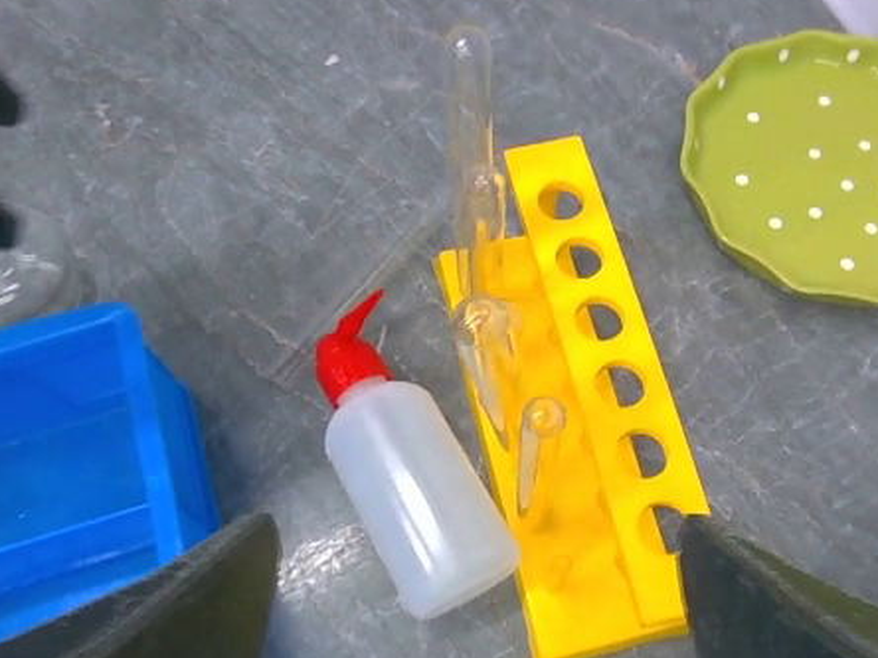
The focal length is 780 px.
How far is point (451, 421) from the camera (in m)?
0.419
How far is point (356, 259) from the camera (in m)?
0.453
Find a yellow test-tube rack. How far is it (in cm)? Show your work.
Location: (598, 577)
Endpoints: (514, 148), (635, 643)
Span in pixels = √((635 − 514)² + (643 − 148)²) = 510 px
Physical span ≈ 24.3 cm
Depth = focal length × physical span / span in pixels = 780 × 24.3 / 510 = 37.2 cm
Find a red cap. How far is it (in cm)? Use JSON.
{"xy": [347, 360], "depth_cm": 38.3}
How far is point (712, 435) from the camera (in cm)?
41.8
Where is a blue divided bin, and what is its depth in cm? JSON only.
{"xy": [36, 477], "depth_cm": 40.0}
